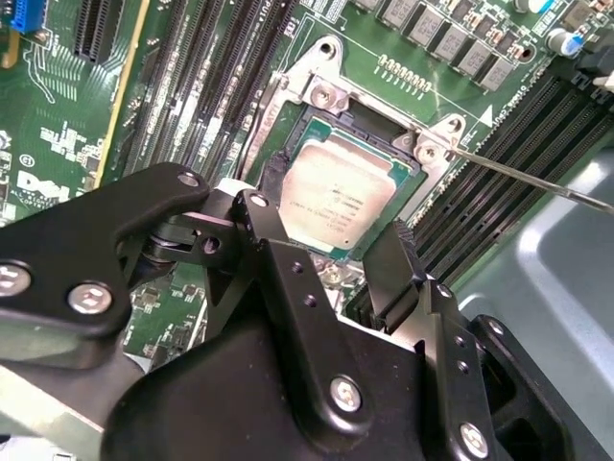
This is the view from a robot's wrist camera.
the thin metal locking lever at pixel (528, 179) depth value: 11cm
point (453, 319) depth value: 11cm
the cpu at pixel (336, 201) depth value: 15cm
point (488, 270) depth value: 19cm
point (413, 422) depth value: 7cm
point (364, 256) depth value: 16cm
